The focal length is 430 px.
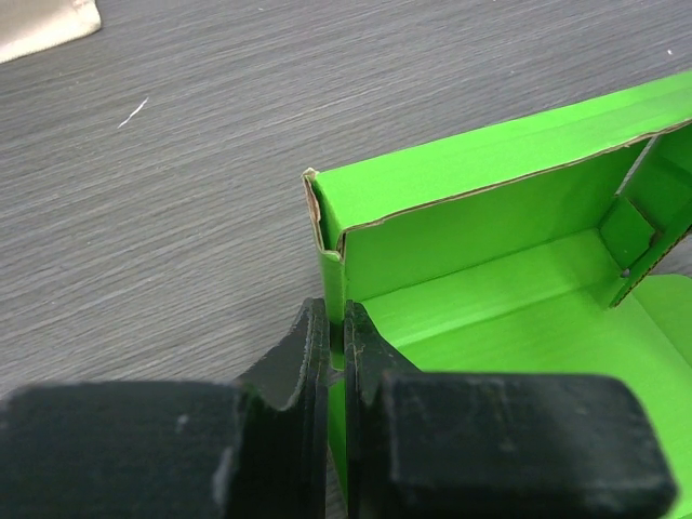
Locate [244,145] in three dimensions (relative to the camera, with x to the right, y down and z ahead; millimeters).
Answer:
(-54, -61, 222)

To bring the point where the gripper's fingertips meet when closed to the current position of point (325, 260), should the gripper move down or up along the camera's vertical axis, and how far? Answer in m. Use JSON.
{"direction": "up", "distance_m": 0.019}

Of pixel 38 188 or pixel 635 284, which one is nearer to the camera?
pixel 635 284

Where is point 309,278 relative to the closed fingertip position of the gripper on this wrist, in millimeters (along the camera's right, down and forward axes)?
(-13, -11, 34)

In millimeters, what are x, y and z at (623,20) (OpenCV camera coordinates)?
(170, -149, 258)

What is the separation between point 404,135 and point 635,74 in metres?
0.138

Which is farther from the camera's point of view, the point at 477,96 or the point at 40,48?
the point at 40,48

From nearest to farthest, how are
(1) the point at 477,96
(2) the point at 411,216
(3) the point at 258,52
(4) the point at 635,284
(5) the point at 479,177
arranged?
(5) the point at 479,177 → (2) the point at 411,216 → (4) the point at 635,284 → (1) the point at 477,96 → (3) the point at 258,52

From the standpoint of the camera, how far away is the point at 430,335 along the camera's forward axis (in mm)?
163

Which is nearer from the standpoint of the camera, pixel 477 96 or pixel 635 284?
pixel 635 284

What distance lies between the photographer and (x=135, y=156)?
222 mm

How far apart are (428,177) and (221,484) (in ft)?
0.282

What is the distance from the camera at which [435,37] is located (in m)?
0.258

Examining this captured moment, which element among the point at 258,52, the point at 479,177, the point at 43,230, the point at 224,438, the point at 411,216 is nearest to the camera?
the point at 224,438

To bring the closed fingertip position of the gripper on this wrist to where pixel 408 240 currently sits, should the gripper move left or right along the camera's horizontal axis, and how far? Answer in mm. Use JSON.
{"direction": "right", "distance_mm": 24}

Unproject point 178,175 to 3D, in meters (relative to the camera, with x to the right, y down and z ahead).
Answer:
(-0.085, -0.044, 0.214)

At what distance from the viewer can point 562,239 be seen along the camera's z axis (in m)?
0.177

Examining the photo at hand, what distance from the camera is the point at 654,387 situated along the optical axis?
5.91 inches

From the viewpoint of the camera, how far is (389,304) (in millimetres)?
169

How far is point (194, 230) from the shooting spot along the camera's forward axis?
0.198m

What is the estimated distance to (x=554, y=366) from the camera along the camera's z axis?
15.6 cm

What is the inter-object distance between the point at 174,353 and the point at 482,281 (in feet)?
0.418

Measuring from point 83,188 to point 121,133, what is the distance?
1.52 inches

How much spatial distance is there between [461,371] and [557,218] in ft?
0.225

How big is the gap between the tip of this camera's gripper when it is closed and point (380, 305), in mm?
26

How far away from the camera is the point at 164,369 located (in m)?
0.167

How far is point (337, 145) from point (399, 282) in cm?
9.0
